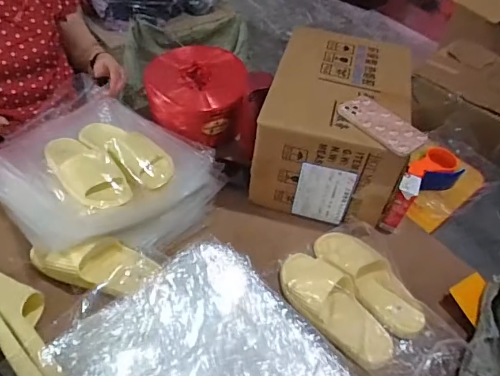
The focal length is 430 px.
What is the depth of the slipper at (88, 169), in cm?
87.3
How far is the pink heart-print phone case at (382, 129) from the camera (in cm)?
80.4
